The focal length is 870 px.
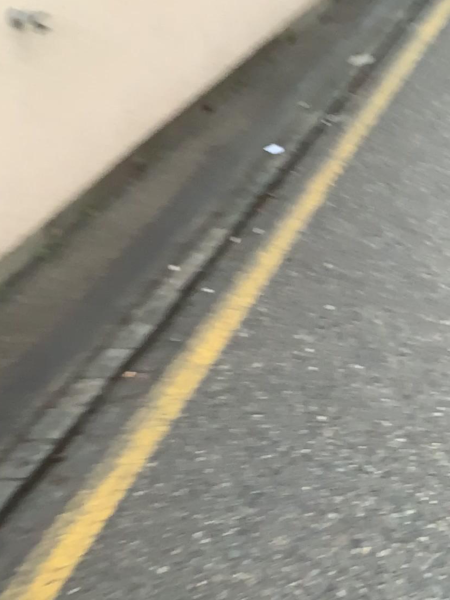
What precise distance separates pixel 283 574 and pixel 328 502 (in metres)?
0.23

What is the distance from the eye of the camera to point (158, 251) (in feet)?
11.3

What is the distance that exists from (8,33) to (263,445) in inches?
78.7

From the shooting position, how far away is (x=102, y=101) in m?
3.93

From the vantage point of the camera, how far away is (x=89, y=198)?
3.98 m

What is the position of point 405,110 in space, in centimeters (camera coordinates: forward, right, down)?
(440, 92, -97)

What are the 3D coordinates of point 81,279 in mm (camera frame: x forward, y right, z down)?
(3306, -546, -77)

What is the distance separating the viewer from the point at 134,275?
3274mm

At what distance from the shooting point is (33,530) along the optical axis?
2.12m

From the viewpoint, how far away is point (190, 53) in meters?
4.77

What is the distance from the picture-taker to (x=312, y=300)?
2.85 meters

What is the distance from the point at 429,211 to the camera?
3250 millimetres

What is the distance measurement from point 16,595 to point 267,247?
1.76 m

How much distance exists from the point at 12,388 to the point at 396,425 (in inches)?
47.1

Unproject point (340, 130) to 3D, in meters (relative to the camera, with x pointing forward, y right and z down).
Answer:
(4.35, 0.58, -0.86)

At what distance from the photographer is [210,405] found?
7.98 ft
